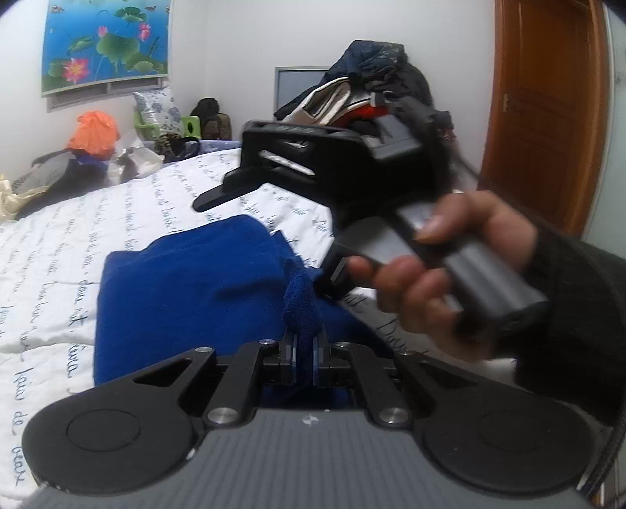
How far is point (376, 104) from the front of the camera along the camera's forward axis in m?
1.486

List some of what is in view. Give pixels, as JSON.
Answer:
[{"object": "brown door", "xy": [548, 110]}]

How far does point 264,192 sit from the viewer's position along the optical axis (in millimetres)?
517

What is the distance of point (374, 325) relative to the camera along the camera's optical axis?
9.58 inches

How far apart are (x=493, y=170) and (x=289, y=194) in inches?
74.31

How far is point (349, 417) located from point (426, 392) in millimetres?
23

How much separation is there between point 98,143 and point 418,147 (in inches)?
60.16

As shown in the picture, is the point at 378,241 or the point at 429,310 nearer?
the point at 429,310

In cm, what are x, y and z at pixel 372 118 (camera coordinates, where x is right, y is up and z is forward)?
(37.6, 84.4, 153.5)

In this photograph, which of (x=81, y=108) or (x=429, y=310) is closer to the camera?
(x=429, y=310)

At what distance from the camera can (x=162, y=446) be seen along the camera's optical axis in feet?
0.148

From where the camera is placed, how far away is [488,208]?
14.9 cm

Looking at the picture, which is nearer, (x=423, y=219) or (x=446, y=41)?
(x=423, y=219)

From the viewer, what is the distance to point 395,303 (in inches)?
6.51

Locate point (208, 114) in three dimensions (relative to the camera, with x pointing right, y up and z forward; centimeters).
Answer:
(-95.7, 140.5, 241.0)

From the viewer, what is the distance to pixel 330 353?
106 mm

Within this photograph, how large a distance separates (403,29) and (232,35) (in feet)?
5.138

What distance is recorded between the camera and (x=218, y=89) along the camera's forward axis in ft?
7.936
